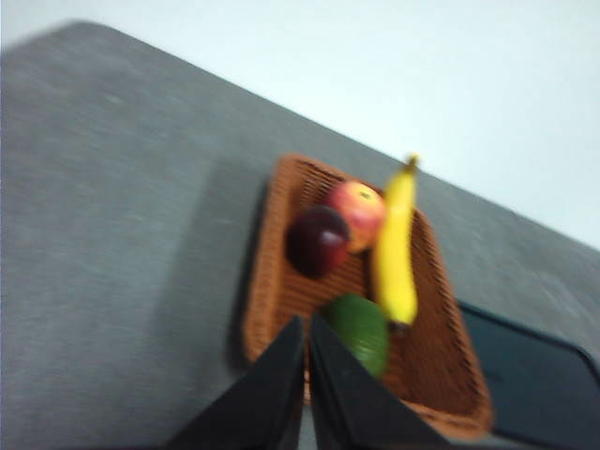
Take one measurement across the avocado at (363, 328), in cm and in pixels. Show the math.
Actual span ≈ 5.9 cm
Edge pixels: (335, 297), (388, 355)
Apparent span = sqrt((388 - 335)^2 + (355 - 297)^2) = 79 px
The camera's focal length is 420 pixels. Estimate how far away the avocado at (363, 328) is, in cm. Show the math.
Depth = focal length * actual span / apparent span = 420 * 5.9 / 79 = 31.4 cm
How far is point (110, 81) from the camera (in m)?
0.55
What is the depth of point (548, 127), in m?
0.75
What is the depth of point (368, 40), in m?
0.67
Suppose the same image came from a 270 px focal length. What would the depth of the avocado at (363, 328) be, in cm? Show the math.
Depth = focal length * actual span / apparent span = 270 * 5.9 / 79 = 20.2 cm
